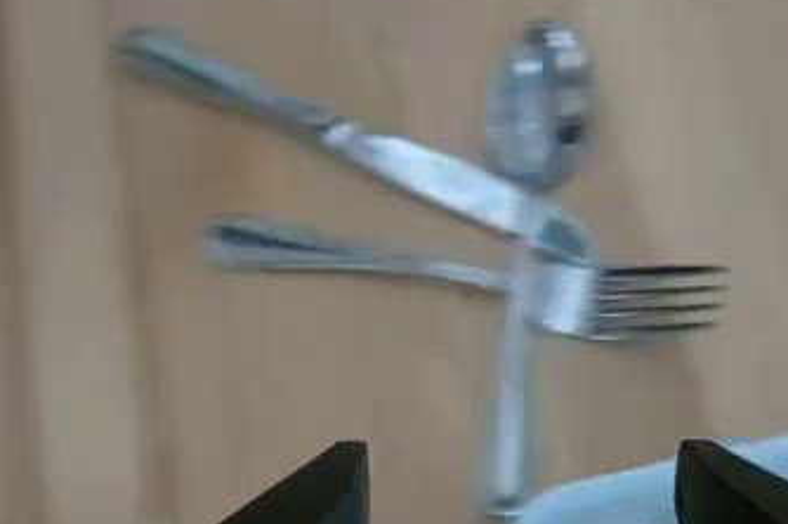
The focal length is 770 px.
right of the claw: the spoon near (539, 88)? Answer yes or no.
Yes
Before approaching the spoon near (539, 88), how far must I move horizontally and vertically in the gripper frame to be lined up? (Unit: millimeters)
Go 21 mm right and 43 mm up.
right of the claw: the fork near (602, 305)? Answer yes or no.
Yes
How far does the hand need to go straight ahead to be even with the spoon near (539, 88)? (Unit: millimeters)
Something like 197 mm.
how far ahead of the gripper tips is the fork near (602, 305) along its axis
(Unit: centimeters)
Something like 16.3 cm.
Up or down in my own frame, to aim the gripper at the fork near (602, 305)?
You'd move down.
